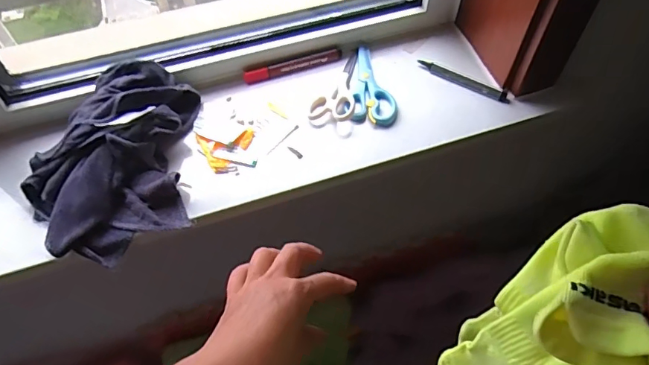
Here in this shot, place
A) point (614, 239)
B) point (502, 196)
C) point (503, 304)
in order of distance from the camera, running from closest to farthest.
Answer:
point (614, 239) < point (503, 304) < point (502, 196)

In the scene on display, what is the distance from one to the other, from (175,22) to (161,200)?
12.11 inches

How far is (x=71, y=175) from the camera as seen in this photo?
0.496 metres

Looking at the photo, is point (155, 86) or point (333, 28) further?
point (333, 28)

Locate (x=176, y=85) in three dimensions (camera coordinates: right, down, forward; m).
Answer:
(-0.170, -0.112, 0.560)

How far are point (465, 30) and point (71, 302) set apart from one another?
2.449ft

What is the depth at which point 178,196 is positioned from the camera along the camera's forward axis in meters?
0.518

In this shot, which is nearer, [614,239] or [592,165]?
[614,239]

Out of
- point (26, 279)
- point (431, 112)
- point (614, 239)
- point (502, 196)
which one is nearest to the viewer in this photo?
point (614, 239)

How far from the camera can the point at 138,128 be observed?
20.22 inches

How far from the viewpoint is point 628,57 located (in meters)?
0.752

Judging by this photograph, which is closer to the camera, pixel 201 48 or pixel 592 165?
pixel 201 48

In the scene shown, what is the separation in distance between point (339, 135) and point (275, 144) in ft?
0.258

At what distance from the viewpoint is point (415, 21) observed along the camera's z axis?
0.644 meters

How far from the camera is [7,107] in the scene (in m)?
0.542

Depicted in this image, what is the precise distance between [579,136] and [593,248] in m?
0.627

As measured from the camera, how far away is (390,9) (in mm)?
636

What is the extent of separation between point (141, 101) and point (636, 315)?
0.481 m

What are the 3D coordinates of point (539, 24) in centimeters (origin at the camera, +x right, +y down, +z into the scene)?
(22.4, -16.4, 50.4)

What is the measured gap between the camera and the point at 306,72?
0.615 m

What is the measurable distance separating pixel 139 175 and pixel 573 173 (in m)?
0.727

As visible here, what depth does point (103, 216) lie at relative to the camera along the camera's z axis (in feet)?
1.618

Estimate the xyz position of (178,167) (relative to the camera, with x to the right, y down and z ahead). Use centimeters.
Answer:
(-16.5, -1.7, 54.8)
